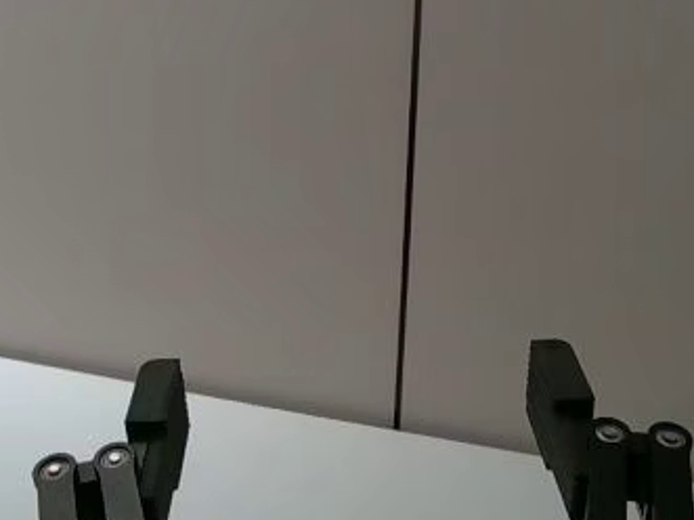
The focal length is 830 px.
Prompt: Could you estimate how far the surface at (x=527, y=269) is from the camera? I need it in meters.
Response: around 0.496 m

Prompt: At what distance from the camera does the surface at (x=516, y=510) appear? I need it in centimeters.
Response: around 49.2 cm

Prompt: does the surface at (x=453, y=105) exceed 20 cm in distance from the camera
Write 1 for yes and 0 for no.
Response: 1

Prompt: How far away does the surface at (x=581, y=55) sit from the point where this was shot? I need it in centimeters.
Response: around 43.8 cm

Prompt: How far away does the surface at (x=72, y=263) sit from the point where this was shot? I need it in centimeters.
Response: around 59.1 cm

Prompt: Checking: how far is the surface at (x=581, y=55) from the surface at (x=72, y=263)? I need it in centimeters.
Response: around 37.5 cm

